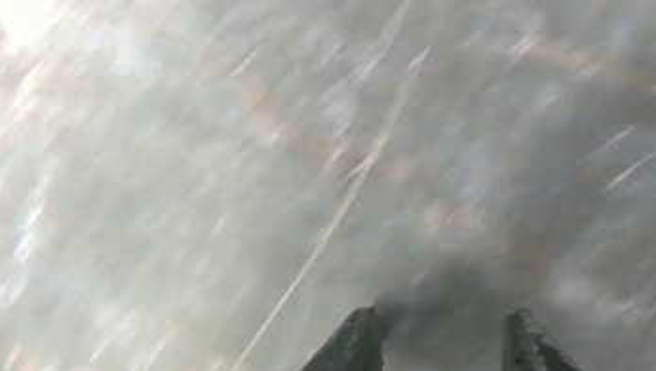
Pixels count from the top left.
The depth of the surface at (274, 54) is 14.7 centimetres.
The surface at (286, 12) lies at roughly 14.6 centimetres from the camera.
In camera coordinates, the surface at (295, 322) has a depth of 15.4 centimetres.
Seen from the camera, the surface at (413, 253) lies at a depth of 15.1 centimetres.
